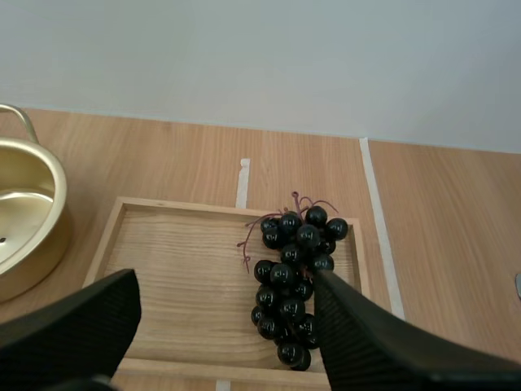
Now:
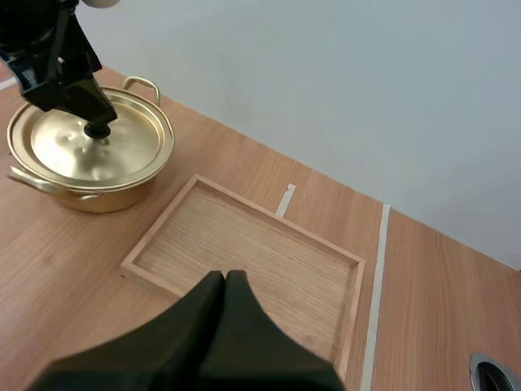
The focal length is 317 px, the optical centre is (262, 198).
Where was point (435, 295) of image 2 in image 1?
[452, 223]
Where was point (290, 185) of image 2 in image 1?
[242, 160]
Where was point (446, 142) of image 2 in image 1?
[407, 36]
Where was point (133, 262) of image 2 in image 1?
hidden
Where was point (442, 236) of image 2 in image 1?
[437, 149]
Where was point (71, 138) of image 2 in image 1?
out of view
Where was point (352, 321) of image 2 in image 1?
hidden
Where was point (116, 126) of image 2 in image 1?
out of view
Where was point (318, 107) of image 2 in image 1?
[236, 53]
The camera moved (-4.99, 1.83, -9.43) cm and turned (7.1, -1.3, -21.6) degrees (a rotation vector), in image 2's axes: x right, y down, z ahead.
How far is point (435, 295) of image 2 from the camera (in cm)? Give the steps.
Same point in image 1: (452, 223)
Lens distortion: small
With the camera's turn undone = (452, 223) rotated by (-7.1, 1.3, 21.6) degrees = (437, 336)
Disparity in y = 336 - 295 = 41 px
Pixels from centre = 336 - 198 = 138 px
Depth = (focal length * move down - pixels from centre * move ahead) / disparity = (317 * 1.83 - 138 * (-9.43)) / 41 = (580.11 - (-1301.34)) / 41 = 1881.45 / 41 = 45.9 cm
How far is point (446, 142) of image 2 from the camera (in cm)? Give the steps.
Same point in image 1: (407, 36)
Lens distortion: small
With the camera's turn undone = (407, 36) rotated by (-7.1, 1.3, 21.6) degrees = (450, 143)
Disparity in x = 450 - 446 = 4 px, too small to triangulate
Depth ≈ 43.0 cm
